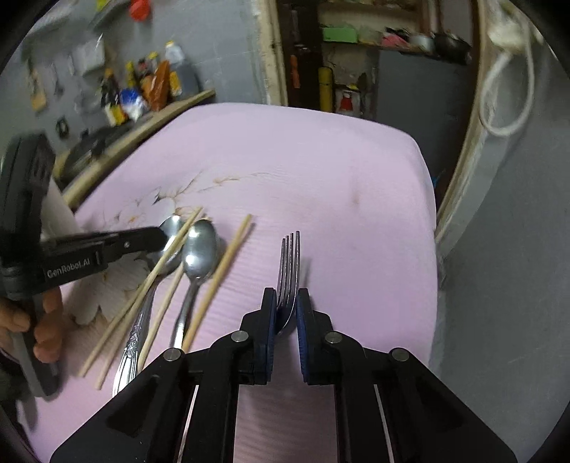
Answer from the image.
Question: How far is the point at (253, 176) from me, looking through this camera?
Answer: 21.7 centimeters or so.

Question: If I'm looking through this camera, how far away is the point at (358, 224)?
Answer: Somewhere near 16.1 centimeters.

Question: Quick sanity check: the point at (270, 291) more than 9 centimeters out from the camera?
Answer: yes

Question: Of the point at (445, 108) and the point at (218, 310), which has the smaller depth?
Answer: Pretty sure it's the point at (218, 310).

